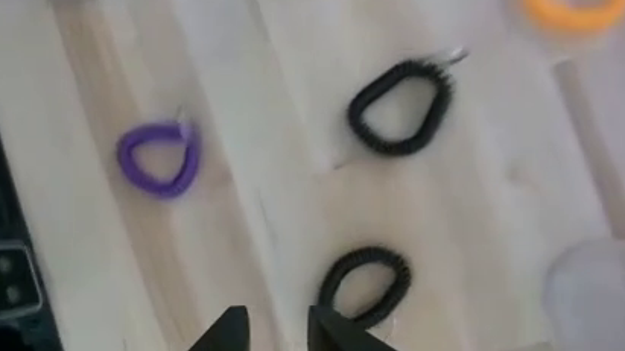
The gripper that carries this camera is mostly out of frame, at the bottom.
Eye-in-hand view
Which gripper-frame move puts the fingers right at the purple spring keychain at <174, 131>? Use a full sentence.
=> In gripper coordinates, the offset from the fingertips to the purple spring keychain at <174, 131> is 0.051 meters to the left, 0.019 meters up and 0.201 meters forward.
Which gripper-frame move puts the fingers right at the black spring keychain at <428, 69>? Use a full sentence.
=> In gripper coordinates, the offset from the fingertips to the black spring keychain at <428, 69> is 0.086 meters to the right, 0.054 meters up and 0.180 meters forward.
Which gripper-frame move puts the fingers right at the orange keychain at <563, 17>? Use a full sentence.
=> In gripper coordinates, the offset from the fingertips to the orange keychain at <563, 17> is 0.148 meters to the right, 0.079 meters up and 0.172 meters forward.
